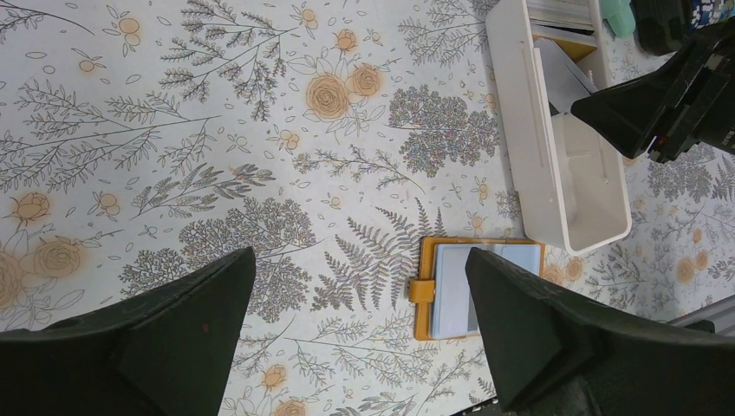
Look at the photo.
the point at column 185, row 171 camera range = 291 mm
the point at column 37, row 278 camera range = 259 mm
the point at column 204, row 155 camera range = 296 mm
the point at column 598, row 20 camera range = 371 mm
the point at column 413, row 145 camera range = 363 mm
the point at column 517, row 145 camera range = 383 mm
